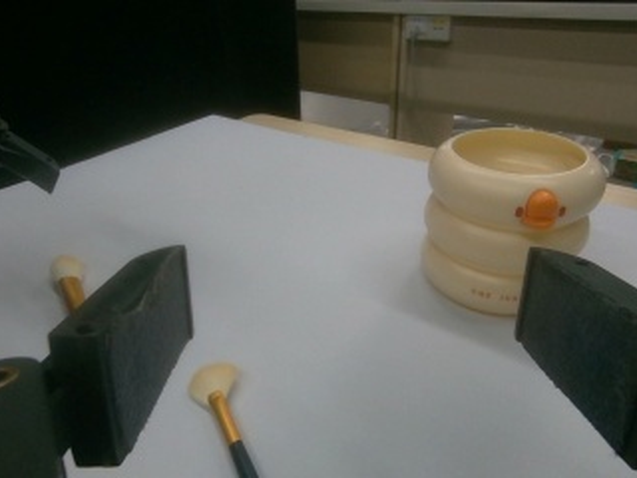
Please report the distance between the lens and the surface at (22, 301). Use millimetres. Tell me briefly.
The z-distance from the camera to the surface at (22, 301) is 323 millimetres.
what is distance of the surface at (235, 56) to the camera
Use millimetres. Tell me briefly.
Measured from the camera, the surface at (235, 56) is 1294 millimetres away.
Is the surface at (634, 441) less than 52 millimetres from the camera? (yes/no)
No.
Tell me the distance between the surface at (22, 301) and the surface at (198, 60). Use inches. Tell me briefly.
The distance separating the surface at (22, 301) and the surface at (198, 60) is roughly 38.1 inches.
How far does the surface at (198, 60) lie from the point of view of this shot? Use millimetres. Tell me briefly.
Relative to the camera, the surface at (198, 60) sits at a depth of 1135 millimetres.
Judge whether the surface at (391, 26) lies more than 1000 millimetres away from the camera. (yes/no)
Yes.
